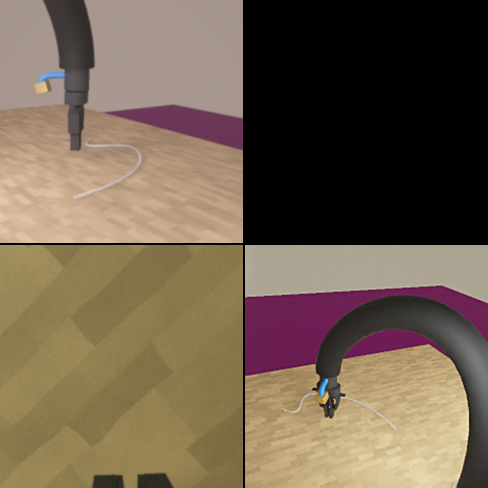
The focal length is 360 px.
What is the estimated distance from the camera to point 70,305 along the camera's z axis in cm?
14.6

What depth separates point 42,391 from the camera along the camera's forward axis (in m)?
0.15

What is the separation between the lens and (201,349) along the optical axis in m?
0.15

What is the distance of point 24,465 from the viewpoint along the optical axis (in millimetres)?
154

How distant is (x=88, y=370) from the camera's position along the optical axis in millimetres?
149

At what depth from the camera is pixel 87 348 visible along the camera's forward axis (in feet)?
0.49

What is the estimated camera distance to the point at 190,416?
0.504 ft

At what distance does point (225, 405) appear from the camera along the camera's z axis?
15.4cm

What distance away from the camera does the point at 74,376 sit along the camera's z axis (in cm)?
14.9
